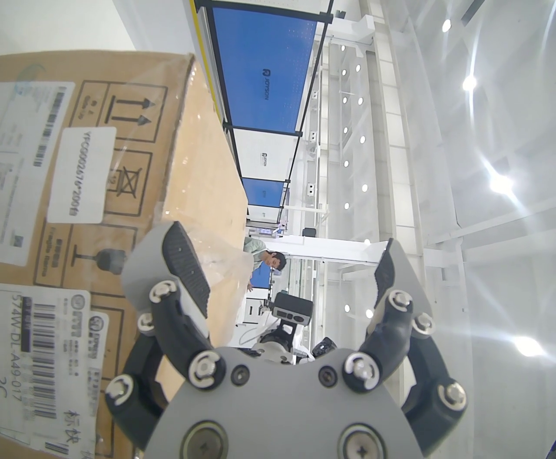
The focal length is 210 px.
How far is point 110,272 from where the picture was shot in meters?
0.09

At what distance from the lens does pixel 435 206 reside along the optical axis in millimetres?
4340

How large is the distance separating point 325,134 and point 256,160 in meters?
4.35

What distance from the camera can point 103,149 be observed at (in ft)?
0.32

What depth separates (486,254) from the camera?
11.262ft

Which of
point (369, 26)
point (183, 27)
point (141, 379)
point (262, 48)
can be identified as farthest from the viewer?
point (369, 26)

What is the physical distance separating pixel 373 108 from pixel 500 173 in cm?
382.2

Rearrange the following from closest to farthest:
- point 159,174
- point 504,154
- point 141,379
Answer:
point 141,379 → point 159,174 → point 504,154

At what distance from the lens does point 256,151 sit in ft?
11.32

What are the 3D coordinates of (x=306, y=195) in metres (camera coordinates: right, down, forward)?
(0.718, -1.085, 6.665)

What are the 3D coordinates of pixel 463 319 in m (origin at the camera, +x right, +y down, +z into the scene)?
(3.369, 1.699, 3.701)

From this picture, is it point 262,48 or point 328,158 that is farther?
point 328,158

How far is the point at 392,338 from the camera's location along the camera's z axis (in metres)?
0.07

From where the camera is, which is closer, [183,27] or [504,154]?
[183,27]

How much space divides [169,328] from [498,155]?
4956 millimetres

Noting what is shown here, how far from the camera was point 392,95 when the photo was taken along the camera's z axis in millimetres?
5199

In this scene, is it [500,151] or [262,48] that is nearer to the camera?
[262,48]

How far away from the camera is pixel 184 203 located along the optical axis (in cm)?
12.2

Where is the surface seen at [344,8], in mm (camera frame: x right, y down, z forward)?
(1826, -6712, 5803)

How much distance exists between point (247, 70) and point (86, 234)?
273.9 cm

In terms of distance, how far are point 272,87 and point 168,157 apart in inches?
109.16

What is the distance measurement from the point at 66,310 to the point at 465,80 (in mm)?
5852

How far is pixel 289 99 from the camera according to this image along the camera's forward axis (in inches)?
98.29
